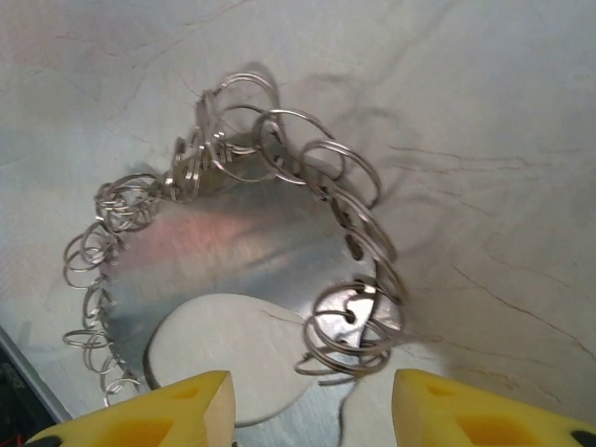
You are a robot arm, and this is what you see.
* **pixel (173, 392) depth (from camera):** 8 cm
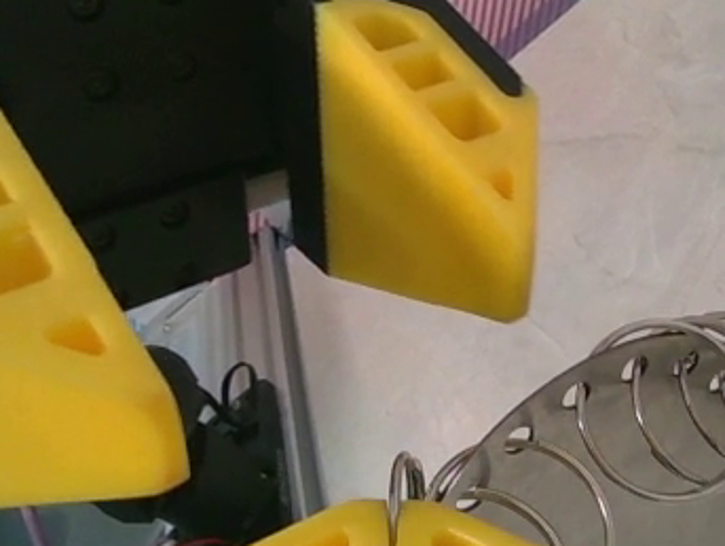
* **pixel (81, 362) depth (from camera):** 9 cm
